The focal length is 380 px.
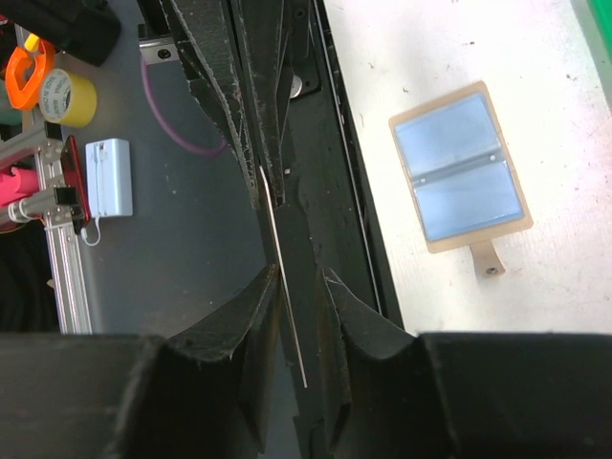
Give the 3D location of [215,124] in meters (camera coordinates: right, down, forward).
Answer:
(-0.040, -0.047, 0.172)

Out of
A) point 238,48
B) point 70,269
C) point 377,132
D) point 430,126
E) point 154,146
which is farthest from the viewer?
point 70,269

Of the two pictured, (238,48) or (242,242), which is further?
(242,242)

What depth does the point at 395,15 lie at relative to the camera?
42.5 centimetres

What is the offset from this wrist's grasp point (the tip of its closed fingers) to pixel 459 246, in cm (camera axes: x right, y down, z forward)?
(16.8, 0.0, 25.0)

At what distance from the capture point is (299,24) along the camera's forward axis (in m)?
0.172

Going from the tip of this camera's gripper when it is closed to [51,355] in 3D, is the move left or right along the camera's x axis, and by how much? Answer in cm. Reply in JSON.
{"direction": "left", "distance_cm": 1.9}

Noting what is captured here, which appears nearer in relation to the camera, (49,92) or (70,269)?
(49,92)

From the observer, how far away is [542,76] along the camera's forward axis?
1.202ft

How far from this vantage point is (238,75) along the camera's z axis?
0.132 meters

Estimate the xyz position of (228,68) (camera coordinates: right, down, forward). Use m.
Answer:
(-0.026, -0.056, 0.130)

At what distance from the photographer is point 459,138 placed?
39.7cm

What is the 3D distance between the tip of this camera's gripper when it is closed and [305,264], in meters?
0.327

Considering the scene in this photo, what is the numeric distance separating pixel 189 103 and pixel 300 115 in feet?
0.597

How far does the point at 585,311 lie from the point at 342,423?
1.292ft

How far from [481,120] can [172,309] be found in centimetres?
48.2

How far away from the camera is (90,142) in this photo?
636mm

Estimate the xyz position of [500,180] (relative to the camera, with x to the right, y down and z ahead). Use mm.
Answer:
(200, -49, 381)

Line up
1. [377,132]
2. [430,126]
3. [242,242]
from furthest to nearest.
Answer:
[242,242] > [377,132] > [430,126]

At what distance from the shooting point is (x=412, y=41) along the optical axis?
41.8 centimetres

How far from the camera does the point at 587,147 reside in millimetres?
352

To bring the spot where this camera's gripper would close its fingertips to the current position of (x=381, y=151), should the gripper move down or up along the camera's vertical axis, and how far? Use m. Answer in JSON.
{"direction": "up", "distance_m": 0.107}

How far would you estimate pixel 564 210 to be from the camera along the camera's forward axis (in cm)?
36.0

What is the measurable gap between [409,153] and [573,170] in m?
0.156

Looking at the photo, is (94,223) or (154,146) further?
(94,223)

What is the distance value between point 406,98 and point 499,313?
0.252 m

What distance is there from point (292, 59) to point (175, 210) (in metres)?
0.423
